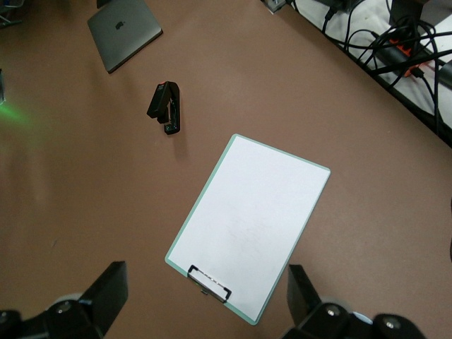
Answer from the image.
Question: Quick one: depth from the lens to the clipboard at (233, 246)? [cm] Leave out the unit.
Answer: 51.9

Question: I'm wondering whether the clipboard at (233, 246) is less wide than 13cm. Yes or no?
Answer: No

